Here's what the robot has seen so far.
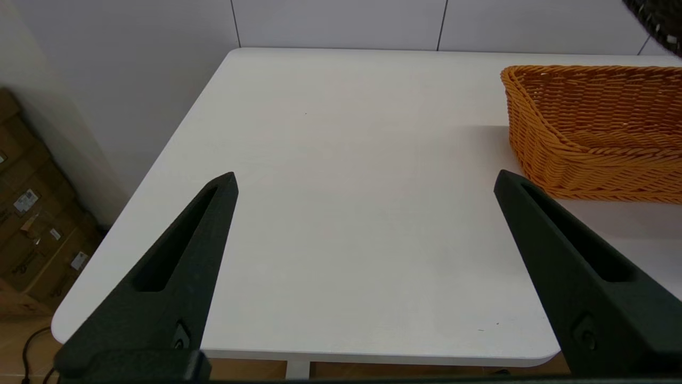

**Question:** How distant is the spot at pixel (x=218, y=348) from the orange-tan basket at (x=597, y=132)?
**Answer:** It's about 22 inches.

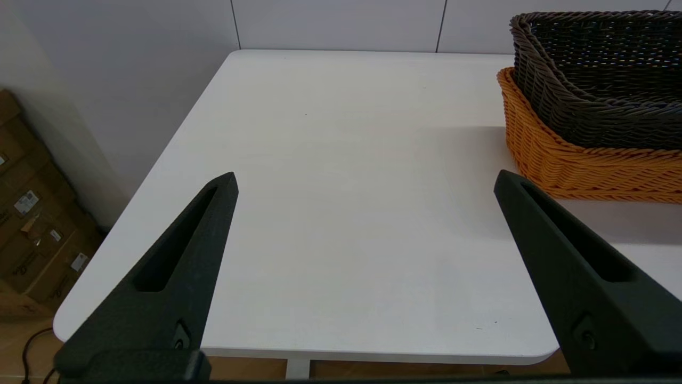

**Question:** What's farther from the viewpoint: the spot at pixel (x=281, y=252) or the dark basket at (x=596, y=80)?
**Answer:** It's the dark basket at (x=596, y=80).

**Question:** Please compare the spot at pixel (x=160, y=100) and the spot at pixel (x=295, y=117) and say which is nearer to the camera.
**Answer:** It looks like the spot at pixel (x=295, y=117) is nearer.

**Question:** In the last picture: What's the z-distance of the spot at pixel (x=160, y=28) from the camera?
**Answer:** Maybe 25 inches.

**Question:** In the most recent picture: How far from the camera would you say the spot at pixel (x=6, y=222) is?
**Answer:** Around 32 inches.

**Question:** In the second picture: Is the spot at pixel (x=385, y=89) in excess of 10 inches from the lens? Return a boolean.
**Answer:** true

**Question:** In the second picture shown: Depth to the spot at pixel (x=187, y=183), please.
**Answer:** The camera is 16 inches from the spot at pixel (x=187, y=183).

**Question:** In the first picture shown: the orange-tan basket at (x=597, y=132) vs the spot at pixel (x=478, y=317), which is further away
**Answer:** Probably the orange-tan basket at (x=597, y=132).

